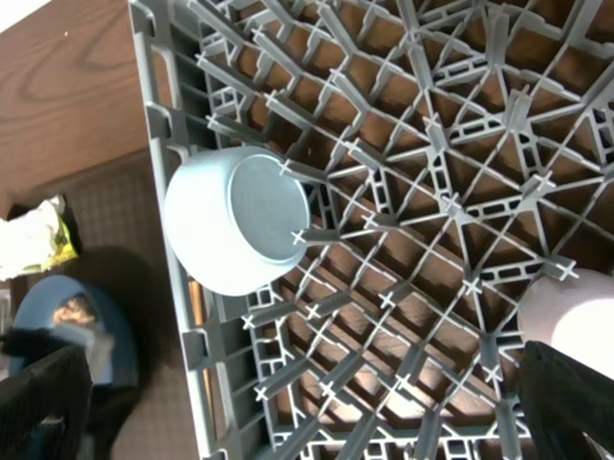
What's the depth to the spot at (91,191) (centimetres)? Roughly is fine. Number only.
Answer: 50
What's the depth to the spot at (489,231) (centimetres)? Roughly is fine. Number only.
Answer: 32
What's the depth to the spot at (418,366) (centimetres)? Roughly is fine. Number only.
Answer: 32
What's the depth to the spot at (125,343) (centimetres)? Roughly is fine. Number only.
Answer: 43
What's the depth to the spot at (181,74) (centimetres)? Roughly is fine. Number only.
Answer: 39
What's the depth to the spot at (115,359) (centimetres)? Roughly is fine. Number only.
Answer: 41
